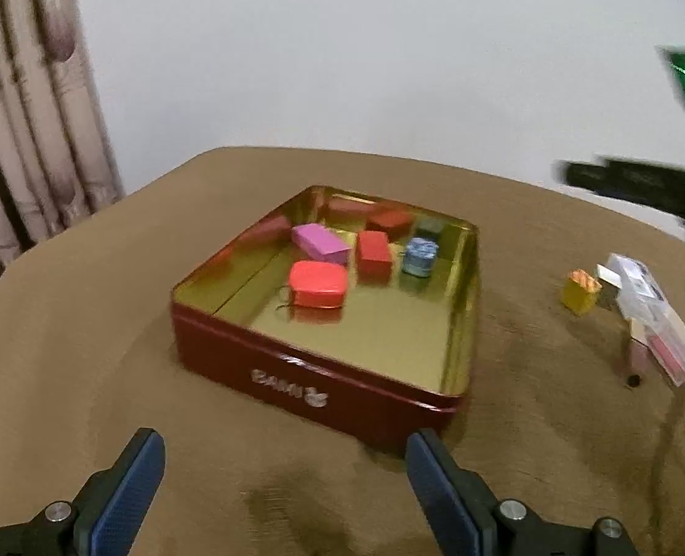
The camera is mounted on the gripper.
Q: What depth would a depth sensor at the camera report for the small blue patterned tin near (421,257)?
A: 0.699 meters
B: 2.846 meters
C: 0.347 meters
D: 1.411 meters
A: C
Q: Is it the red block near (373,252) or the curtain near (0,100) that's farther from the camera?
A: the curtain
B: the red block
A: A
Q: depth of the point at (583,448)
A: 0.027 meters
B: 0.054 meters
C: 0.207 meters
D: 0.106 meters
A: C
Q: Let me check the distance from the rounded red case near (317,283) to the small yellow box near (581,291).
A: 0.546 meters
B: 0.119 meters
C: 1.168 meters
D: 0.255 meters
A: D
Q: How far apart are the point at (332,489) and the red block near (373,252) in real space, point to point?
A: 0.102 meters
B: 0.222 meters
A: B
Q: Work out whether the rounded red case near (317,283) or the point at (332,489) is the more distant one.
A: the point at (332,489)
B: the rounded red case near (317,283)
A: B
Q: I need the actual distance from the pink block near (320,242) to the small blue patterned tin near (421,257), not the on-screen one.
A: 0.012 meters
B: 0.024 meters
C: 0.047 meters
D: 0.095 meters
A: D
